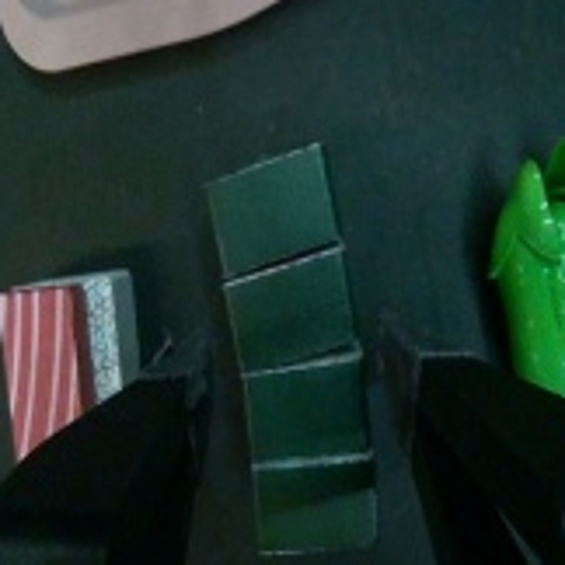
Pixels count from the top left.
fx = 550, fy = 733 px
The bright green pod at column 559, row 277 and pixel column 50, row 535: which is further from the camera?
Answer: bright green pod at column 559, row 277
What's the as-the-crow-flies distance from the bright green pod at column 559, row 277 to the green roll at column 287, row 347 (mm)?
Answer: 82
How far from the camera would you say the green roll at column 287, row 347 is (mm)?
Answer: 161
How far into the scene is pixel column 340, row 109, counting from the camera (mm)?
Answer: 186
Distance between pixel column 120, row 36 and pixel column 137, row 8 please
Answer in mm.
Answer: 9
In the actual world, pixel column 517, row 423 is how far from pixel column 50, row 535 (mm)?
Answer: 73
